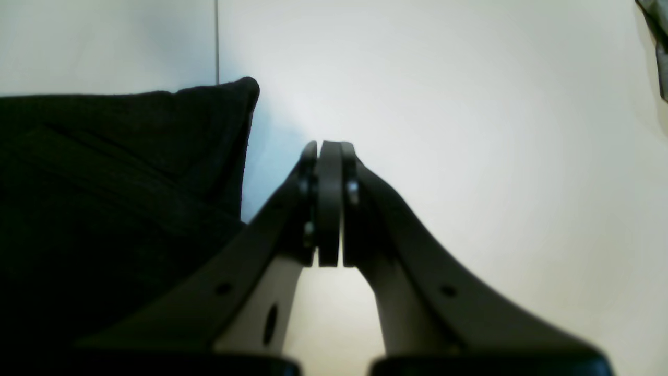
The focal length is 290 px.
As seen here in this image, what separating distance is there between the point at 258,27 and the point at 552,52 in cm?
21.8

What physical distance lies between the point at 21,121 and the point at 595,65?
15.69 inches

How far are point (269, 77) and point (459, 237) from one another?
169mm

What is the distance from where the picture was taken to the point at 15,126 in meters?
0.168

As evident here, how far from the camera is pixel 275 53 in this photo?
0.190 meters

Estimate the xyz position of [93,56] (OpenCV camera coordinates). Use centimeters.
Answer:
(-15.2, -8.3, 17.7)

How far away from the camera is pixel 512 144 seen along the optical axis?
0.207 meters

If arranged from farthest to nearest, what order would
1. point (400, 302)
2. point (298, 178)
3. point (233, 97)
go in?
1. point (233, 97)
2. point (298, 178)
3. point (400, 302)

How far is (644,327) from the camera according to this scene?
211 mm

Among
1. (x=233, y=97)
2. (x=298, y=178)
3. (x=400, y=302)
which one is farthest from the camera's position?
(x=233, y=97)

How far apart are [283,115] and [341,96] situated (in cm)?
4.1

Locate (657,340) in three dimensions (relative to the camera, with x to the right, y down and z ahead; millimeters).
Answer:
(246, 116, 212)

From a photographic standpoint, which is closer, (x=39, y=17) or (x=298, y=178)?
(x=298, y=178)

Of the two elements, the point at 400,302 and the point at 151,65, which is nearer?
the point at 400,302

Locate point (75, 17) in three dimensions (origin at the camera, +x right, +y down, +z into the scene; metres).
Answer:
(-0.163, -0.108, 0.177)

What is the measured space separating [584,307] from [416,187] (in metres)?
0.154

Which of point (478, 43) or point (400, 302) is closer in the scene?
point (400, 302)

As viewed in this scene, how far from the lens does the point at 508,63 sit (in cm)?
21.1

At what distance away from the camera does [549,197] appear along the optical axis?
0.208 m

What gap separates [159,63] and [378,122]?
5.77 inches

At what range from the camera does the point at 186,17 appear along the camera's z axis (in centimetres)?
18.5

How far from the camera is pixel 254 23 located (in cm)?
19.0

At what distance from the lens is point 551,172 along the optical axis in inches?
8.24
